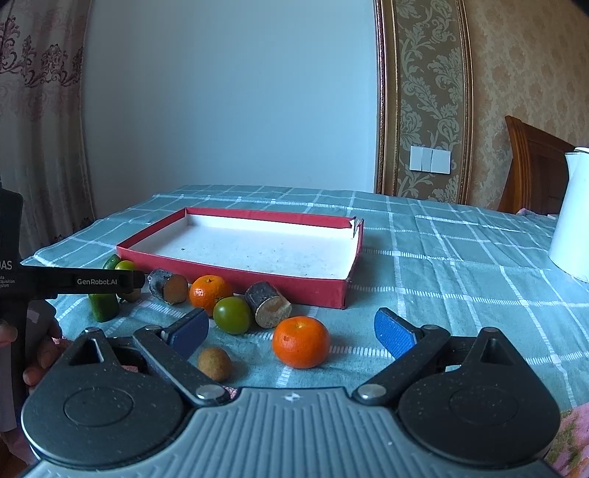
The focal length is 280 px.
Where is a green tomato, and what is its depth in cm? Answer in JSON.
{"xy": [232, 312], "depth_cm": 22.8}
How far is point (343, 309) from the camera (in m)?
0.27
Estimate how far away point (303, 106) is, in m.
0.88
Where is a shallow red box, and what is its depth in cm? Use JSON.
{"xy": [305, 254], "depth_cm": 38.4}
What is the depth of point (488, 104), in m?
0.82
